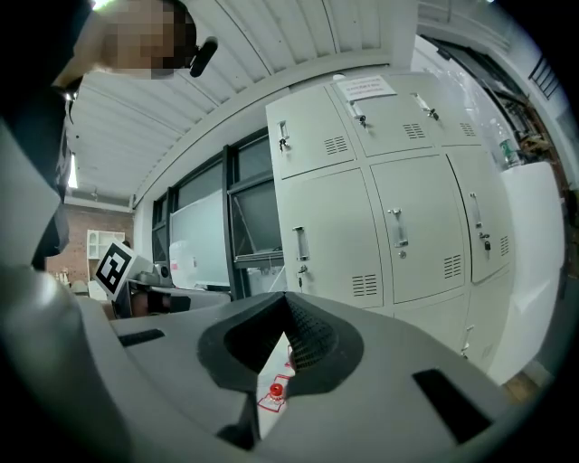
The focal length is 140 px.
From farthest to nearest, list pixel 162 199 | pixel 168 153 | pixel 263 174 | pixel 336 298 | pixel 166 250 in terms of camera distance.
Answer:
pixel 162 199
pixel 166 250
pixel 168 153
pixel 263 174
pixel 336 298

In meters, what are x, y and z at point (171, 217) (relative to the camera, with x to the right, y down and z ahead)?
(-2.338, -0.202, 2.261)

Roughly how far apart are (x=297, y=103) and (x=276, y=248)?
1.247 meters

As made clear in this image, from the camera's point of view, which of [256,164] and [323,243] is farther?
[256,164]

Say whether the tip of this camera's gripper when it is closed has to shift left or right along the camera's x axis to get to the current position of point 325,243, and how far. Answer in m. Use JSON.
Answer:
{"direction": "right", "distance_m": 0.120}

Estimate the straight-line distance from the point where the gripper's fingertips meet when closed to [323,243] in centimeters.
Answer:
31.4

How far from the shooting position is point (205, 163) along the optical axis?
6.054ft

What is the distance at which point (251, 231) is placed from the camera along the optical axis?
155.4 centimetres

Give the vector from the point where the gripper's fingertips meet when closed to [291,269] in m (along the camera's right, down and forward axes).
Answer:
(0.021, 0.085, 0.324)

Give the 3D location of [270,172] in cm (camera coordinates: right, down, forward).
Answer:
(-17.7, -56.1, 132.2)

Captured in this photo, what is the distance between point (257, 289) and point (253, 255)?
0.522 metres

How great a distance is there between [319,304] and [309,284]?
0.344 metres

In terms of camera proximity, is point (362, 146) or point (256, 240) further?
point (256, 240)

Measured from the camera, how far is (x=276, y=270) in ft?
4.758

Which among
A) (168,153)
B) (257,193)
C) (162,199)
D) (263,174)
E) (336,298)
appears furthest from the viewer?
(162,199)

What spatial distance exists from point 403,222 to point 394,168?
165 mm

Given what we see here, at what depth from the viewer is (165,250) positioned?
2.332 meters

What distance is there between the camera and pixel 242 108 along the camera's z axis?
3.880 ft

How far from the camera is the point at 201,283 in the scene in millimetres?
1763

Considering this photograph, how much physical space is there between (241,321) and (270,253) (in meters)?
1.224

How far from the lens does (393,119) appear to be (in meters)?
0.326

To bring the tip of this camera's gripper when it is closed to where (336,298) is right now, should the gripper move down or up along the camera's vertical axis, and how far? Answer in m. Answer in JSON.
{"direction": "down", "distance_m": 0.161}

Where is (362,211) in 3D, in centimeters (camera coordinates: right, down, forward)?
(21.6, -4.7, 36.3)

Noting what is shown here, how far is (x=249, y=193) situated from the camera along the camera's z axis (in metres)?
1.551

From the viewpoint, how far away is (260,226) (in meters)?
1.505

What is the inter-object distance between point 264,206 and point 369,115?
125.7 centimetres
